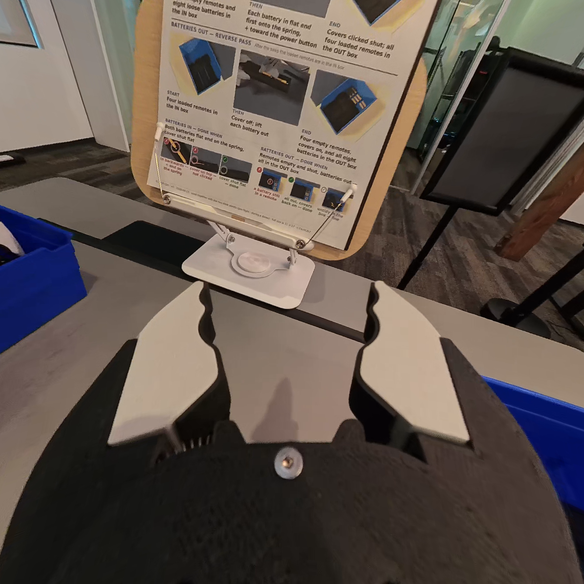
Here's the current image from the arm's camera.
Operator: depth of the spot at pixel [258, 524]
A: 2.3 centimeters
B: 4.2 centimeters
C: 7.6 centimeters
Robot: B: 4.2 centimeters
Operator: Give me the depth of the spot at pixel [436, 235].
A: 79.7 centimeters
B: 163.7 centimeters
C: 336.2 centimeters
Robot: A: 79.7 centimeters
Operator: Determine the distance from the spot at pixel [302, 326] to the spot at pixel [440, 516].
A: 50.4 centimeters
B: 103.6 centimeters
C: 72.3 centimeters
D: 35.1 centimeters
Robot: D: 35.1 centimeters
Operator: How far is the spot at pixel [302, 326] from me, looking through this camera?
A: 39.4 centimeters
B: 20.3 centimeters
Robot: A: 39.4 centimeters
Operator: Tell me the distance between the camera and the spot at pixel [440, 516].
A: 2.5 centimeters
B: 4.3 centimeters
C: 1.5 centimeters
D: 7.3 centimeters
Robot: B: 4.3 centimeters
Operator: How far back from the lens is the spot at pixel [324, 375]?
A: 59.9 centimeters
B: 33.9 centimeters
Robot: B: 33.9 centimeters
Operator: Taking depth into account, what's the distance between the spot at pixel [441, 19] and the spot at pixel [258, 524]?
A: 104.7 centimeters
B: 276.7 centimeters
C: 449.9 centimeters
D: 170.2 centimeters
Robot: C: 449.9 centimeters
